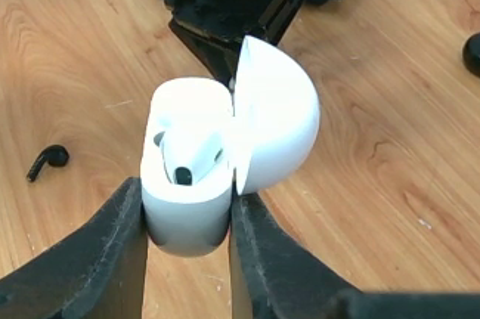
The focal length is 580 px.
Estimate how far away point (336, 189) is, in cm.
39.3
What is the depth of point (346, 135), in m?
0.427
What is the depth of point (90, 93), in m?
0.453
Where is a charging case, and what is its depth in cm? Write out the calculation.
Position in the image: (266, 121)
Endpoints: (145, 211), (294, 62)
Span in the image = sqrt((294 - 145)^2 + (211 - 62)^2) = 211 px
Real span: about 4.7 cm
Distance = focal length * real span / span in the image = 580 * 4.7 / 211 = 12.9 cm
